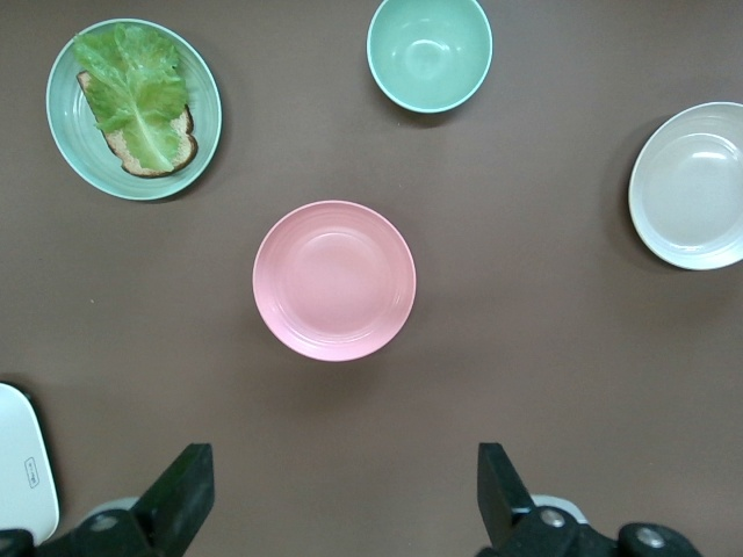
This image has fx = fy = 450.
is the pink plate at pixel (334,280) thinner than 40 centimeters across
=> Yep.
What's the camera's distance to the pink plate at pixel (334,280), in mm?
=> Relative to the camera, the pink plate at pixel (334,280) sits at a depth of 565 millimeters.
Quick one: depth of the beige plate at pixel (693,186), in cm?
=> The estimated depth of the beige plate at pixel (693,186) from the camera is 54.7 centimeters.
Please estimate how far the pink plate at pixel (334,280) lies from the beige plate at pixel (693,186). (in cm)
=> The pink plate at pixel (334,280) and the beige plate at pixel (693,186) sit about 45.6 centimeters from each other.
